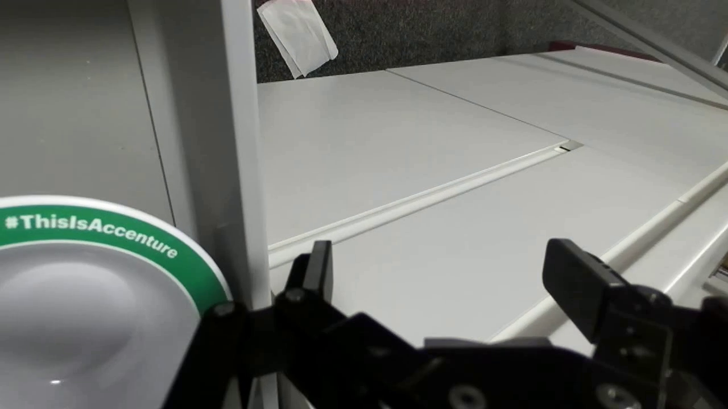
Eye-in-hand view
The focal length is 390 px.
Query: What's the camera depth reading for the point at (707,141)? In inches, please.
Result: 29.2
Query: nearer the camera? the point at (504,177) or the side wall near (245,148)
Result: side wall near (245,148)
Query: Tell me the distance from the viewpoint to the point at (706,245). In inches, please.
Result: 17.1
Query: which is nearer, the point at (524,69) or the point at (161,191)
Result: point at (161,191)
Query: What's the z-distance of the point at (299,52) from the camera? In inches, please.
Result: 38.5
